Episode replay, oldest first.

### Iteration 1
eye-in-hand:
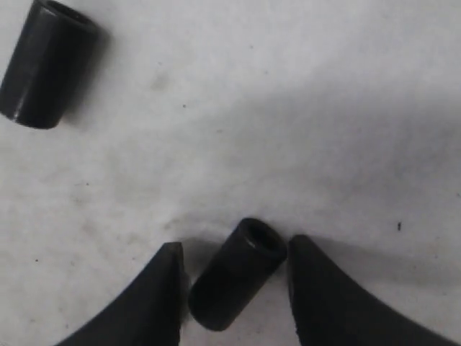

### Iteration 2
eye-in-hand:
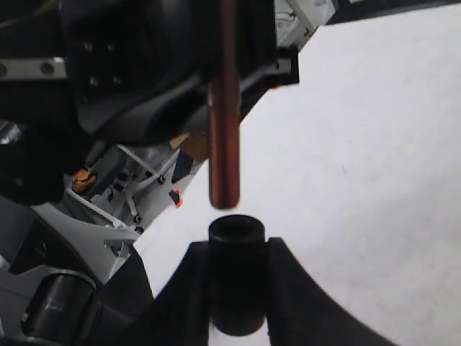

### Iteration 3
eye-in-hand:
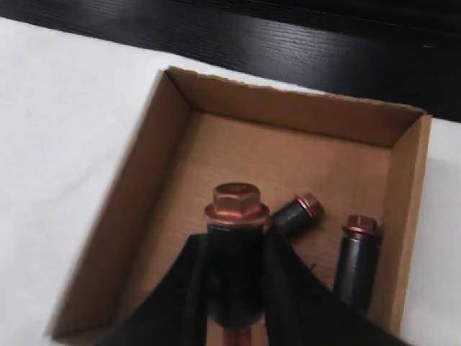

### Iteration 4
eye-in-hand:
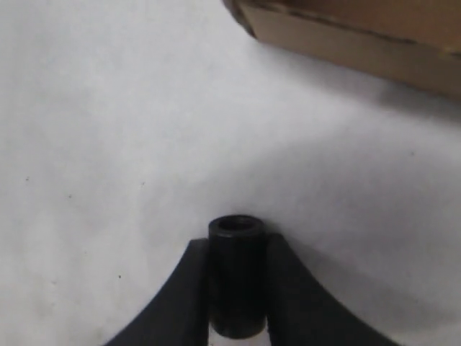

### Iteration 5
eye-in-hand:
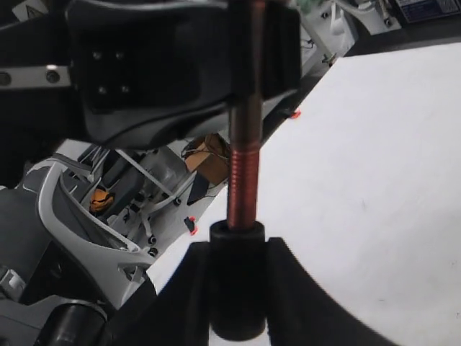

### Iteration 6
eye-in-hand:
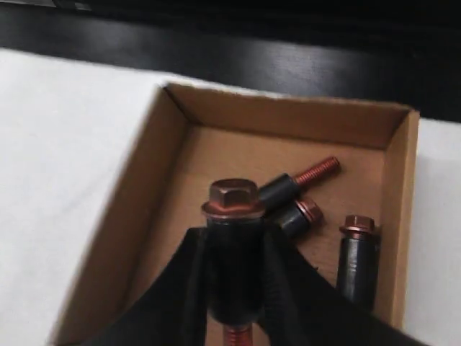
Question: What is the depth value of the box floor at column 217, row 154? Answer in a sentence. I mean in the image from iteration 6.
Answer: The camera sees the box floor at column 217, row 154 at a depth of 9.0 inches.

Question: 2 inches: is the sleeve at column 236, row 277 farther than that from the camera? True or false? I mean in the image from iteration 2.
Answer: true

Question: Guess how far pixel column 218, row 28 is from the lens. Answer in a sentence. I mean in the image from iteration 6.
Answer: The camera is separated from pixel column 218, row 28 by 11.0 inches.

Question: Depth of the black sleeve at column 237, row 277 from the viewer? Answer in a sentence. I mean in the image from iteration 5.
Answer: The black sleeve at column 237, row 277 is at a depth of 4.0 inches.

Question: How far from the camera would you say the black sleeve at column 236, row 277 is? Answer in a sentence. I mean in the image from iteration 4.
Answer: The black sleeve at column 236, row 277 is at a depth of 3.9 inches.

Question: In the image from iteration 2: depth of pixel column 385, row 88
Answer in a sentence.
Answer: Relative to the camera, pixel column 385, row 88 sits at a depth of 18.6 inches.

